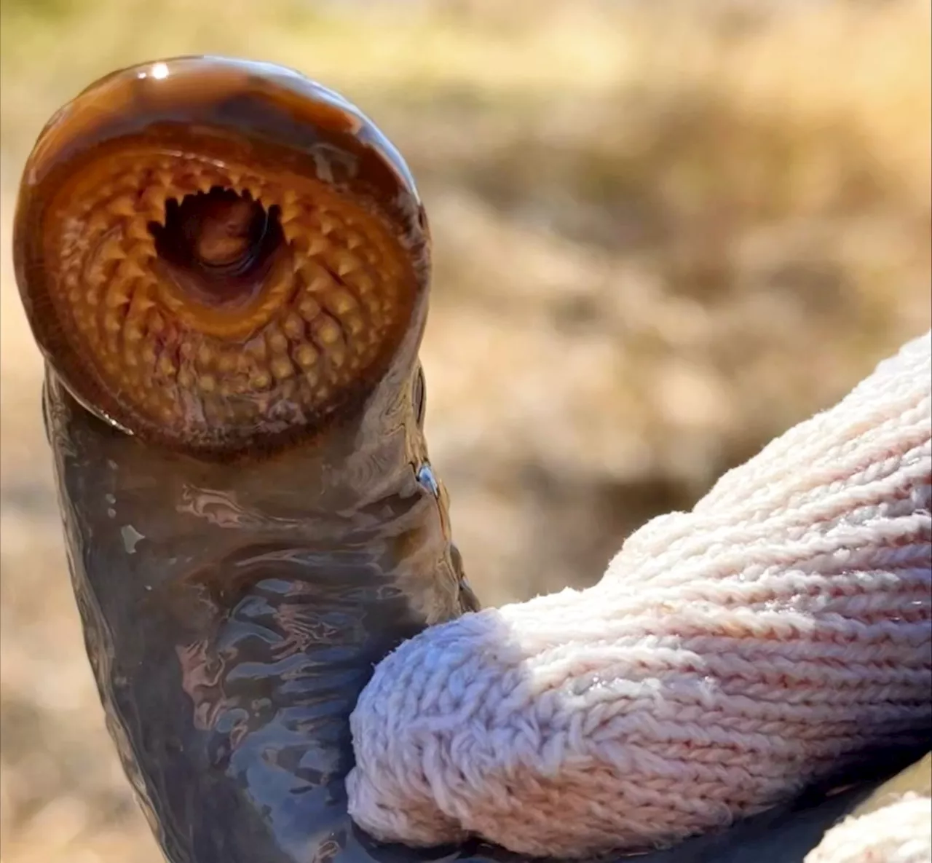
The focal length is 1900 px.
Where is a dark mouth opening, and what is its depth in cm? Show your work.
Location: (218, 244)
Opposite edges: (153, 236), (282, 248)
Size in pixels = sqrt((282 - 153)^2 + (248 - 236)^2) = 130 px
Actual size: about 1.3 cm
Depth = focal length * actual size / size in pixels = 1900 * 1.3 / 130 = 19.0 cm
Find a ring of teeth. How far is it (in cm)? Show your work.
Location: (219, 344)
Opposite edges: (54, 277), (401, 324)
Size in pixels = sqrt((401 - 54)^2 + (324 - 277)^2) = 350 px
Actual size: about 3.5 cm
Depth = focal length * actual size / size in pixels = 1900 * 3.5 / 350 = 19.0 cm
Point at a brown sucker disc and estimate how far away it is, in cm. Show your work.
Location: (218, 253)
Opposite edges: (22, 186), (411, 318)
Size in pixels = sqrt((411 - 22)^2 + (318 - 186)^2) = 411 px
Actual size: about 4.1 cm
Depth = focal length * actual size / size in pixels = 1900 * 4.1 / 411 = 19.0 cm
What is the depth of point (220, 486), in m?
0.202
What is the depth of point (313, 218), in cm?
18.7
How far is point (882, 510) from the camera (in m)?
0.205
